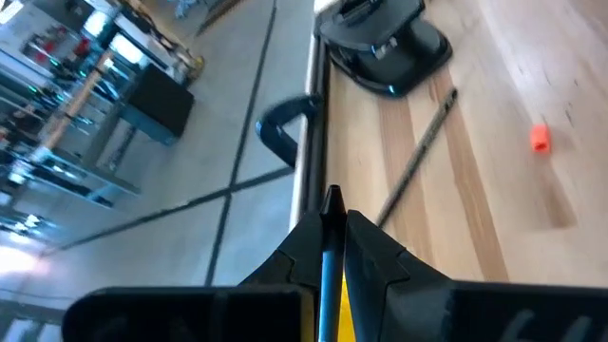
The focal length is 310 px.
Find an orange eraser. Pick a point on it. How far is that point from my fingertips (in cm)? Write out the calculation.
Where the fingertips would meet: at (334, 227), depth ≈ 11.0 cm
Orange eraser: at (539, 134), depth ≈ 21.8 cm
Forward = object depth − fingertip depth = 21.8 − 11.0 = 10.8 cm
Right of the fingertips ≈ 15.7 cm
Down from the fingertips ≈ -4.7 cm
Total distance = √(forward² + right² + down²) = √(10.8² + 15.7² + (-4.7)²) = 19.6 cm
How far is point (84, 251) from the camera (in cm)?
317.9
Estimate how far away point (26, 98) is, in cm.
338.4
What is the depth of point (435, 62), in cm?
30.7
